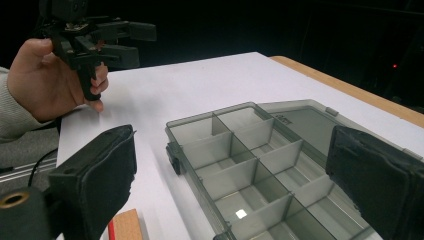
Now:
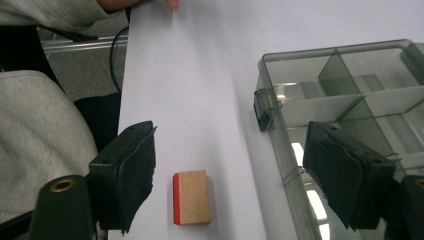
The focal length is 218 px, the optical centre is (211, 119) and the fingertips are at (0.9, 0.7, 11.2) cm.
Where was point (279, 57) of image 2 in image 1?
[178, 123]
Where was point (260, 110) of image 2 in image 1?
[171, 156]
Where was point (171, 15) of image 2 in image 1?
[98, 116]
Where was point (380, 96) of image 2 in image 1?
[244, 131]
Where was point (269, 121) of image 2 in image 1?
[179, 163]
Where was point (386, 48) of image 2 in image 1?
[243, 108]
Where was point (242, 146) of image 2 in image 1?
[165, 189]
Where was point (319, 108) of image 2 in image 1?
[211, 147]
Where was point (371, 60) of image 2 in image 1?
[239, 117]
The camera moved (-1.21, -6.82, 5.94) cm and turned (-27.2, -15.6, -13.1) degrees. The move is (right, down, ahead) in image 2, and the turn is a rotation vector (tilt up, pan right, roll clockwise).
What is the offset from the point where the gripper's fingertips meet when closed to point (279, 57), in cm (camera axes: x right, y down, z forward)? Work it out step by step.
Same point in image 1: (178, 123)
Lens distortion: small
Without the rotation = (178, 123) rotated by (27.2, 15.6, 13.1) degrees = (251, 11)
Parallax in y = 11 - 57 = -46 px
Pixels from centre = 11 - 119 = -108 px
Depth = (focal length × move down - pixels from centre × move ahead) / parallax = (218 × (-6.82) - (-108) × 5.94) / (-46) = (-1486.76 - (-641.52)) / (-46) = -845.24 / (-46) = 18.4 cm
Right of the camera = (x - centre x) × depth / focal length = (279 - 211) × 18.4 / 218 = 5.7 cm
Down from the camera = (y - centre y) × depth / focal length = (57 - 119) × 18.4 / 218 = -5.2 cm
Offset = (right, down, depth) - fingertips = (5.7, -5.2, 18.4) - (0.9, 0.7, 11.2) = (4.8, -5.9, 7.2) cm
If I closed now, would that point be between the fingertips? no
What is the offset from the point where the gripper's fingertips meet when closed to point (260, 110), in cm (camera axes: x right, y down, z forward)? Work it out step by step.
Same point in image 1: (171, 156)
Lens distortion: small
Without the rotation = (171, 156) rotated by (27.2, 15.6, 13.1) degrees = (236, 47)
Parallax in y = 47 - 110 = -63 px
Pixels from centre = 47 - 119 = -72 px
Depth = (focal length × move down - pixels from centre × move ahead) / parallax = (218 × (-6.82) - (-72) × 5.94) / (-63) = (-1486.76 - (-427.68)) / (-63) = -1059.08 / (-63) = 16.8 cm
Right of the camera = (x - centre x) × depth / focal length = (260 - 211) × 16.8 / 218 = 3.8 cm
Down from the camera = (y - centre y) × depth / focal length = (110 - 119) × 16.8 / 218 = -0.7 cm
Offset = (right, down, depth) - fingertips = (3.8, -0.7, 16.8) - (0.9, 0.7, 11.2) = (2.9, -1.4, 5.6) cm
If I closed now, would that point be between the fingertips? no
